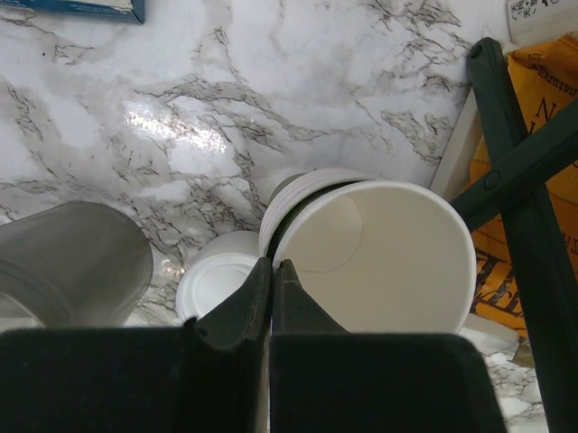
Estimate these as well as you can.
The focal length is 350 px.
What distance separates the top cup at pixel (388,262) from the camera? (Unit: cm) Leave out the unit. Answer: 20
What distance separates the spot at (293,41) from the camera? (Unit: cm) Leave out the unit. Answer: 29
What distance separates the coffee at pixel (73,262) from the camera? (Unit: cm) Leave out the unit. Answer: 20
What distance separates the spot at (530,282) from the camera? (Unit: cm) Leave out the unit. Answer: 18
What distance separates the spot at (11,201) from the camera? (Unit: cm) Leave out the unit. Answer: 28
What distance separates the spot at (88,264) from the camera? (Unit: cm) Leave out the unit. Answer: 21
